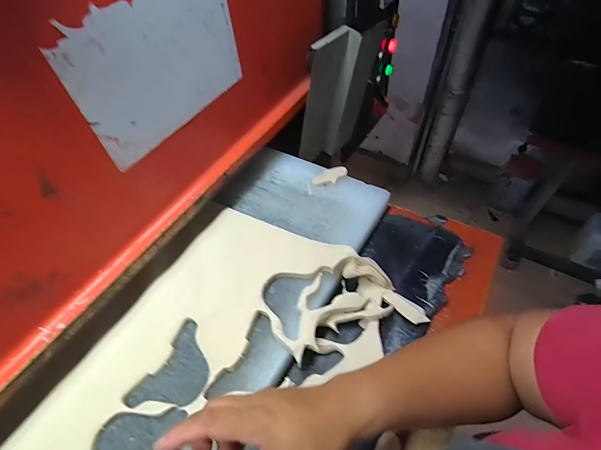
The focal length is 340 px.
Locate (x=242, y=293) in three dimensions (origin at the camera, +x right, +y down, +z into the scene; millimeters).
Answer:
(-88, 103, 517)

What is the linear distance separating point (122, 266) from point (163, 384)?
0.16 meters

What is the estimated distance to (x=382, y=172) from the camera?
2.15m

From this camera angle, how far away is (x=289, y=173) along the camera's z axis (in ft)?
2.20

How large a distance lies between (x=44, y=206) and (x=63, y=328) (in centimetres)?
15.4

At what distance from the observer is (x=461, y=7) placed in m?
1.30

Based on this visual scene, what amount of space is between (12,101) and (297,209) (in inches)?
16.36

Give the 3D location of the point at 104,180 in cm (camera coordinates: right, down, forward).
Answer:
(-24.0, -5.5, 41.4)

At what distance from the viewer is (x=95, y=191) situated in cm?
40.6

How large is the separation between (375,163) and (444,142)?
1.381 feet

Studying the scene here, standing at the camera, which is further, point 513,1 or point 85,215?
point 513,1

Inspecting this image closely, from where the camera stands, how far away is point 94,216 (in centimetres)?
41.6

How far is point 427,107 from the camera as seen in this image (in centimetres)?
164.8

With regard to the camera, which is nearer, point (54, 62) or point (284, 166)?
point (54, 62)

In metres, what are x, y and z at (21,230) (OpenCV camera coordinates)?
(-0.282, 0.006, 0.338)

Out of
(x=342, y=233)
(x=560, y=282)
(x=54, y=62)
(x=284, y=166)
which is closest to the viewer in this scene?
(x=54, y=62)

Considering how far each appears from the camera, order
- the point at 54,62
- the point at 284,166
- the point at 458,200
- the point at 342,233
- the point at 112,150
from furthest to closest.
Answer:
1. the point at 458,200
2. the point at 284,166
3. the point at 342,233
4. the point at 112,150
5. the point at 54,62

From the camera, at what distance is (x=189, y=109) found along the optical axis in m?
0.47

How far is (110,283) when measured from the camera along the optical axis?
44.0 cm

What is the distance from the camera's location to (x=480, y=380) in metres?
0.31

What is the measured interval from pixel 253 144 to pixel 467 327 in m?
0.43

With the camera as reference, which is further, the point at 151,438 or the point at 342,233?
the point at 342,233

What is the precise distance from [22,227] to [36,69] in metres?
0.15
